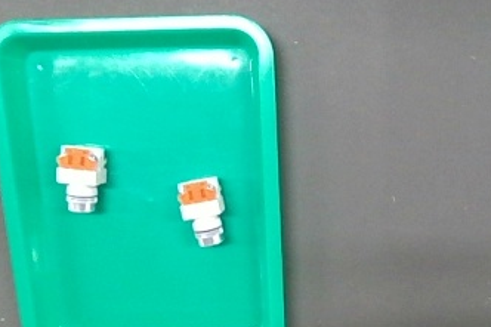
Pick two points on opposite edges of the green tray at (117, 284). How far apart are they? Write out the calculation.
True span ≈ 26.6 cm
Opposite edges: (2, 195), (278, 186)
Span in pixels = √((278 - 2)² + (195 - 186)²) = 276 px
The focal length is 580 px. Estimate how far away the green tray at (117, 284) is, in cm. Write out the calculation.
Depth = focal length · true span / span in pixels = 580 · 26.6 / 276 = 55.9 cm
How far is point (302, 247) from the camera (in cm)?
58.1
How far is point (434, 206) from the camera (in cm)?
57.1
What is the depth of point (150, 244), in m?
0.58
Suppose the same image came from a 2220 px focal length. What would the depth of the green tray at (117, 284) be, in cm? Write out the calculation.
Depth = focal length · true span / span in pixels = 2220 · 26.6 / 276 = 214.0 cm
